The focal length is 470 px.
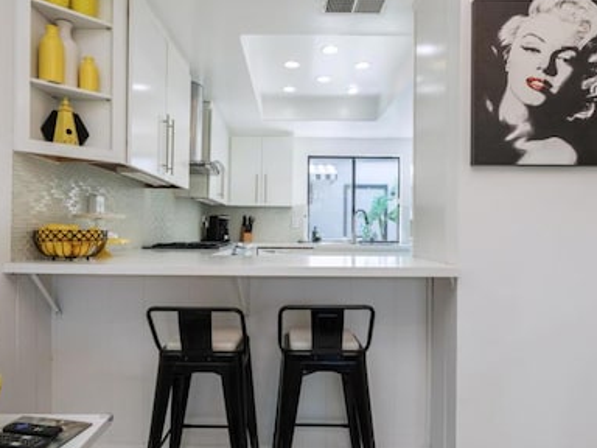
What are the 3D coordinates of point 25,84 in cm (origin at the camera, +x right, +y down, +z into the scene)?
(-107, -54, 183)

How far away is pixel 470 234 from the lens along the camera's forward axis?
1.82 m

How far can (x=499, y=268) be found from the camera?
71.8 inches

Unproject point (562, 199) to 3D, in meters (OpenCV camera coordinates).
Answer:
(1.00, -0.09, 1.83)

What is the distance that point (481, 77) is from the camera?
179cm

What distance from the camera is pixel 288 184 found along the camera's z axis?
5.61 m

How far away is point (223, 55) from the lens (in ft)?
10.4

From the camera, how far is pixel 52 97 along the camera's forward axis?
6.73 ft

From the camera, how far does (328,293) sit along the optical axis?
6.93 ft

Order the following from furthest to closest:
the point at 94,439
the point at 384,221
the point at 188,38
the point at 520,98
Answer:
the point at 384,221
the point at 188,38
the point at 520,98
the point at 94,439

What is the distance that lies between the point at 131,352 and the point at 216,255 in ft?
1.92

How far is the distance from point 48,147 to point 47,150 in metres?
0.01

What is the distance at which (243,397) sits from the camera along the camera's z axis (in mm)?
1726

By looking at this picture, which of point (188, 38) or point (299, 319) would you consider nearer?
point (299, 319)

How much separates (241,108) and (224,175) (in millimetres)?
907

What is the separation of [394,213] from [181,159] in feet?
11.8

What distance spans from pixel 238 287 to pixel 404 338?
0.79 metres

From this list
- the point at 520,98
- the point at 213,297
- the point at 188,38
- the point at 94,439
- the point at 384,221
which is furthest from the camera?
the point at 384,221

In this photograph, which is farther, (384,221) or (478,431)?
(384,221)

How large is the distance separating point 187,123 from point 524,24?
2.31m

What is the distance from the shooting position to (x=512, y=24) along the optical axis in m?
1.79

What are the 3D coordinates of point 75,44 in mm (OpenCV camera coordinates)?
(-990, -794, 2082)
